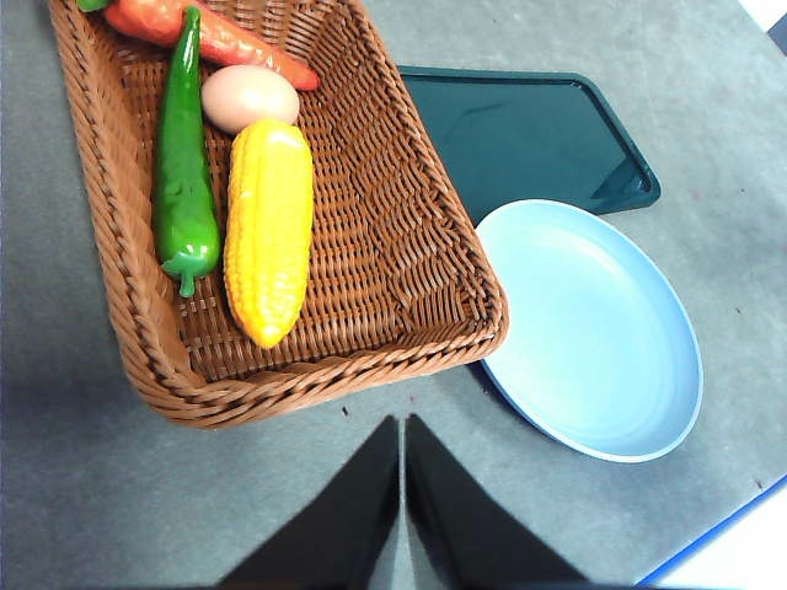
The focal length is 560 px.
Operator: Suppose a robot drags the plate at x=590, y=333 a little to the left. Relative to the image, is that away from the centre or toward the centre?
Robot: toward the centre
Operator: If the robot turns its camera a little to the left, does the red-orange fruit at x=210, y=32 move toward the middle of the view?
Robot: yes
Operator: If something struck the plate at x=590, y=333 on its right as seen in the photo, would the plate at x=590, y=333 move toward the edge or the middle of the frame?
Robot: the middle
